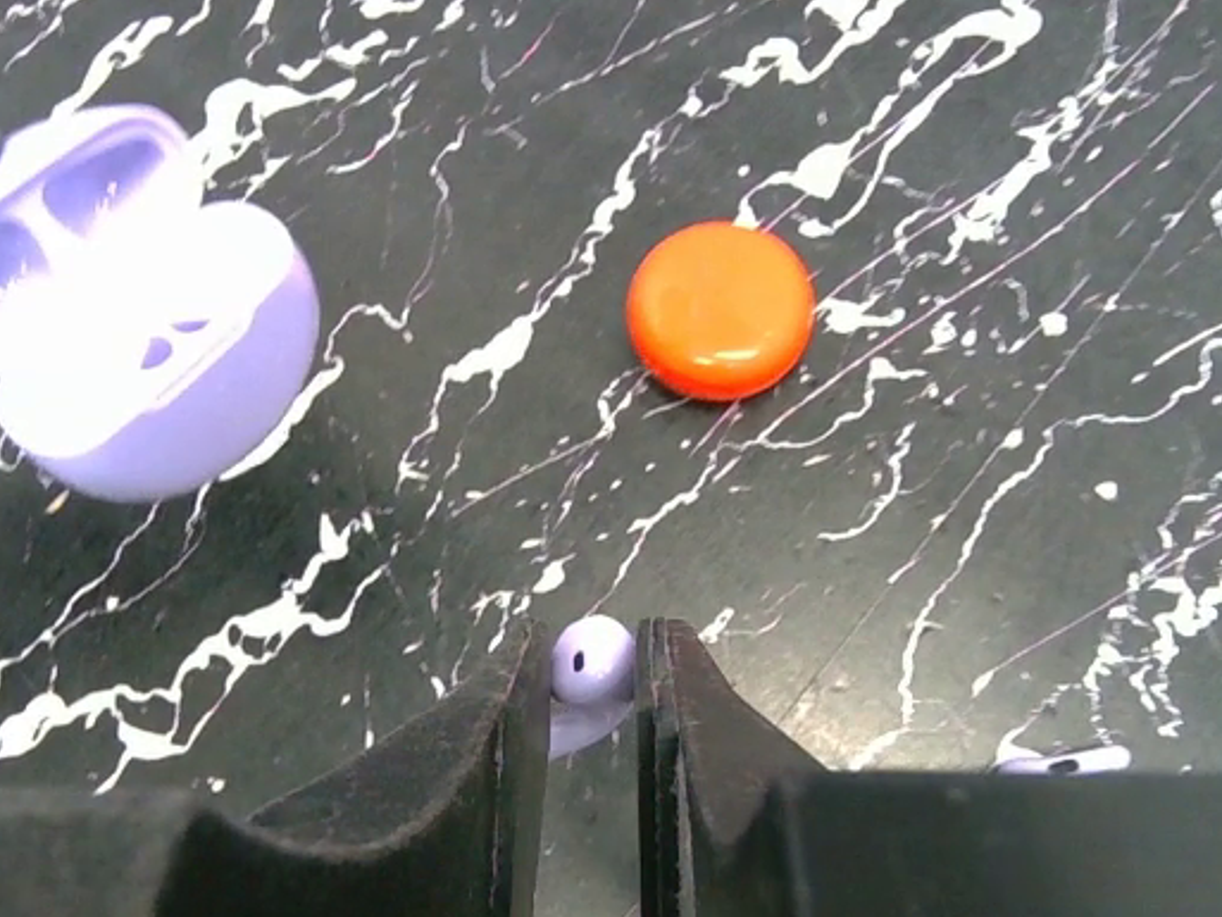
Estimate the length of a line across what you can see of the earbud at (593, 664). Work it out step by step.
True span ≈ 2.1 cm
Edges: (591, 743), (595, 614)
Apparent span = √((595 − 591)² + (743 − 614)²) = 129 px
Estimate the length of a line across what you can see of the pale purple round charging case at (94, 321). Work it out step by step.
True span ≈ 4.2 cm
Edges: (0, 421), (205, 205)
Apparent span = √((205 − 0)² + (421 − 205)²) = 298 px
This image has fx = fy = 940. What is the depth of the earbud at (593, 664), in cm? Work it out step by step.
Distance from the camera = focal length × true span / apparent span = 940 × 2.1 / 129 = 15.3 cm
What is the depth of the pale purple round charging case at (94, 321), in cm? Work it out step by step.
Distance from the camera = focal length × true span / apparent span = 940 × 4.2 / 298 = 13.2 cm
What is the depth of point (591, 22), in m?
0.298
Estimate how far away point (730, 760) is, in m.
0.086
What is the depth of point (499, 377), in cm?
26.6
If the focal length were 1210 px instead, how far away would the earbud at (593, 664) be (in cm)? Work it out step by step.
Distance from the camera = focal length × true span / apparent span = 1210 × 2.1 / 129 = 19.7 cm
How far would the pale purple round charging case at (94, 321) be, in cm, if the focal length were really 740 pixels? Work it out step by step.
Distance from the camera = focal length × true span / apparent span = 740 × 4.2 / 298 = 10.4 cm
